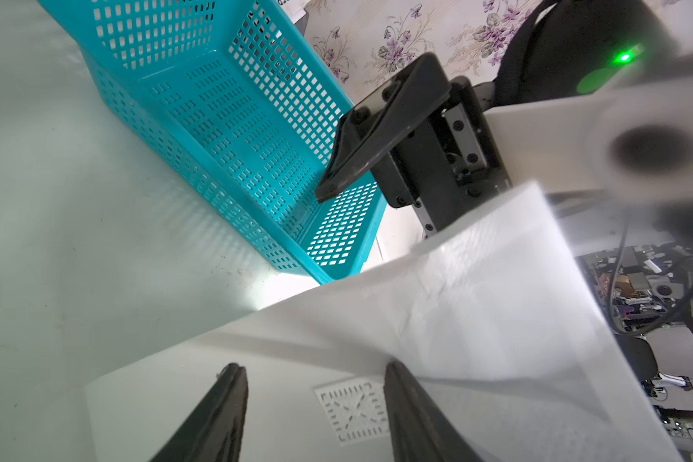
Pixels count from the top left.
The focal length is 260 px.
The turquoise basket @ column 209, row 74: left or right of the hand?
Options: right | left
left

Estimate the vertical offset, in the tool frame, from the end-effector axis to the turquoise basket @ column 209, row 74.
Options: 10.4 cm up | 10.4 cm down
10.4 cm up

Give the along-axis distance from the fingertip plane to the turquoise basket @ column 209, row 74.
Options: 8.6 cm | 36.3 cm | 17.7 cm
36.3 cm

